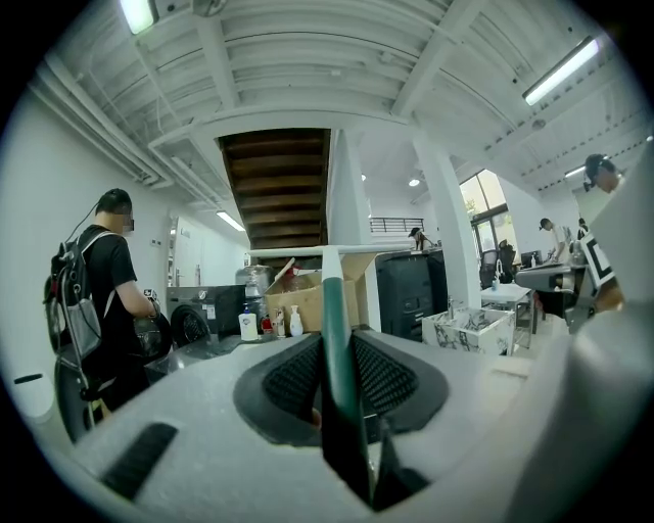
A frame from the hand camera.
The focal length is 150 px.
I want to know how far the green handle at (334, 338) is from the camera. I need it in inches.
3.9 in
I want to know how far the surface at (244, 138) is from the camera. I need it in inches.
53.4 in
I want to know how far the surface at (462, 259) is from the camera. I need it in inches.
42.9 in
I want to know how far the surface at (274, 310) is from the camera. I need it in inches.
31.8 in
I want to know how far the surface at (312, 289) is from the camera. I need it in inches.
33.1 in
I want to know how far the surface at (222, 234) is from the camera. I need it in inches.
134.2 in
